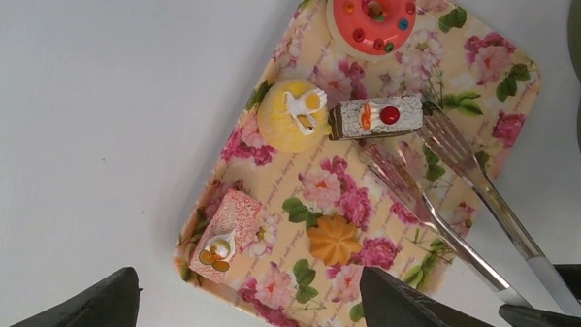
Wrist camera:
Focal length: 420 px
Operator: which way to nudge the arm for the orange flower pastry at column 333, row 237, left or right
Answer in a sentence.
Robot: I'm going with right.
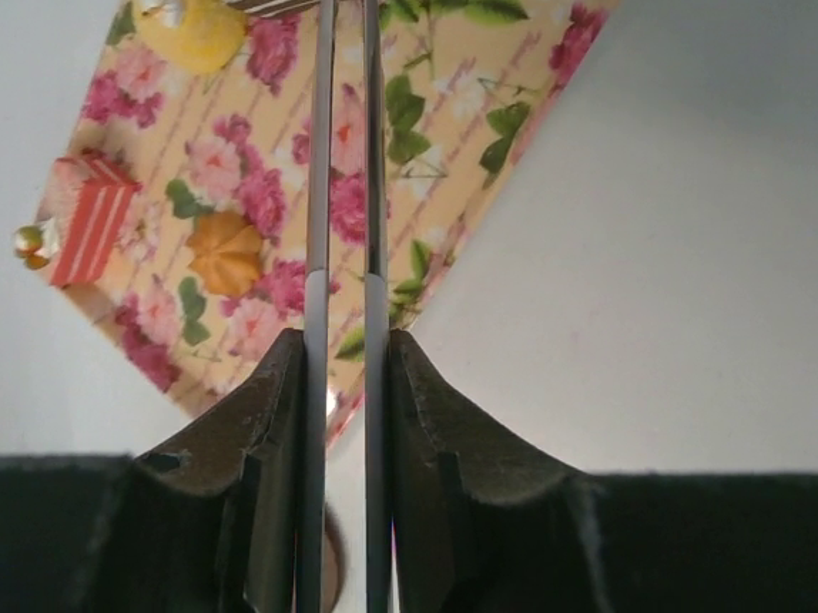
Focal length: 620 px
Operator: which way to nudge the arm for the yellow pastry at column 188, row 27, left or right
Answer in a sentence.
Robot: I'm going with left.
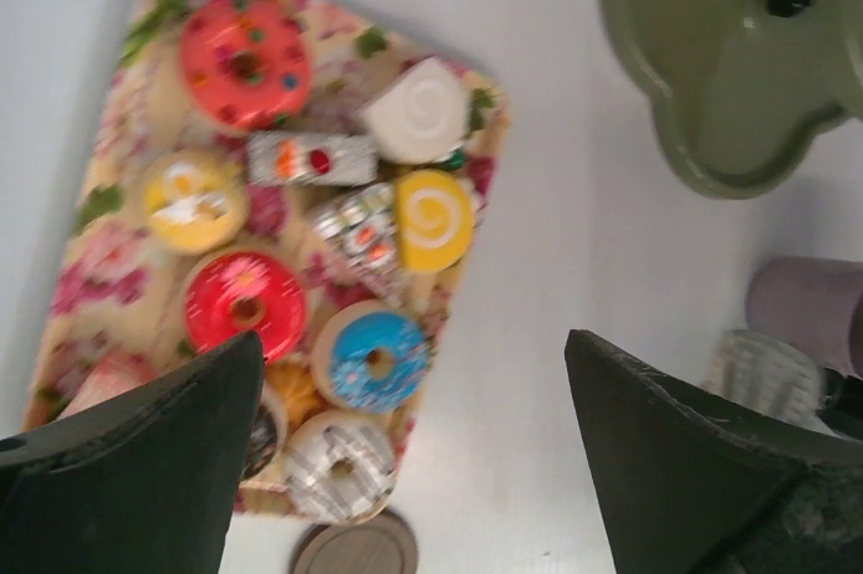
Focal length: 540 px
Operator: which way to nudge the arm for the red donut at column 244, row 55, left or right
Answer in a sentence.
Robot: I'm going with left.
